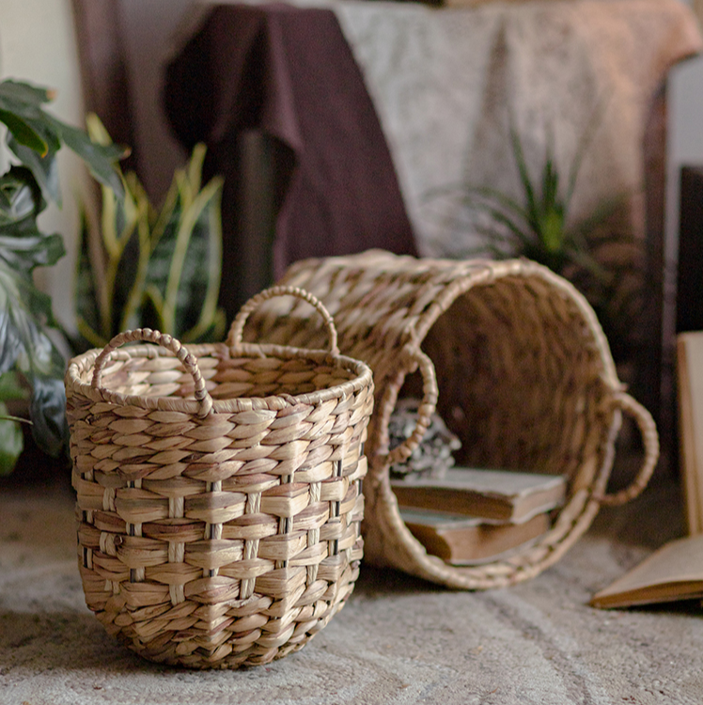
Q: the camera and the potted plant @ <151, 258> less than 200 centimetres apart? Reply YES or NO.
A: YES
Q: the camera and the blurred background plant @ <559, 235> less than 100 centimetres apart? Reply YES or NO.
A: NO
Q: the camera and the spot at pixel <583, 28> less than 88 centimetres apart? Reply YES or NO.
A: NO
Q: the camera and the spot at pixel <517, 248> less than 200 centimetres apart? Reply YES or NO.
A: YES
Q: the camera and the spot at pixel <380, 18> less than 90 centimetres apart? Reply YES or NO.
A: NO
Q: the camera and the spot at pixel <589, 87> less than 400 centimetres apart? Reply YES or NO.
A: YES
